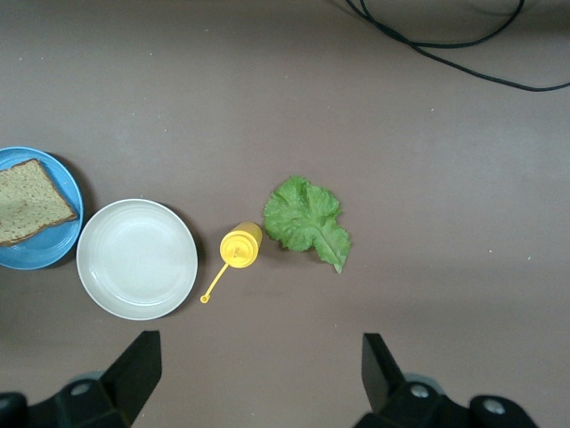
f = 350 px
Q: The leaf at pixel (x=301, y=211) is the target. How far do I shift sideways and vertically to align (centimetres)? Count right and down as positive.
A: (3.7, -2.0)
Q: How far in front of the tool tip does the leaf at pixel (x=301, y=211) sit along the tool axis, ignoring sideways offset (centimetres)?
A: 39.6
